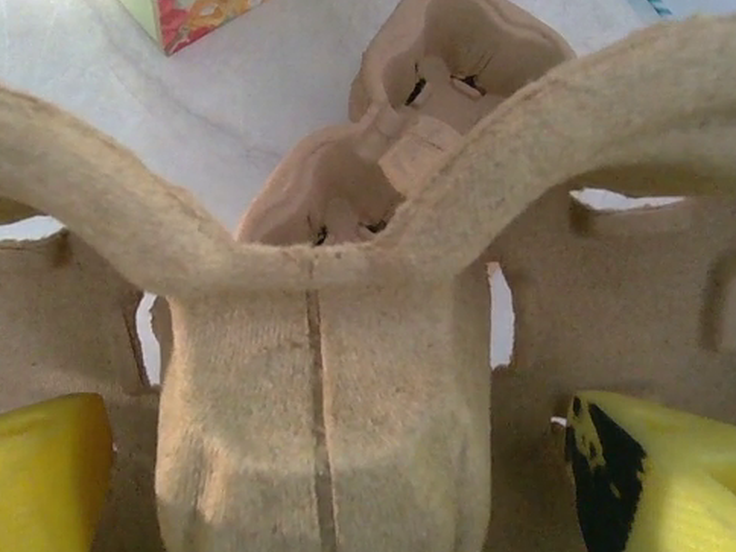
Where is the brown pulp cup carrier at (330, 418) vertically relative to where my hand is pointing, in the wrist camera image in meters? Answer: up: 0.027 metres
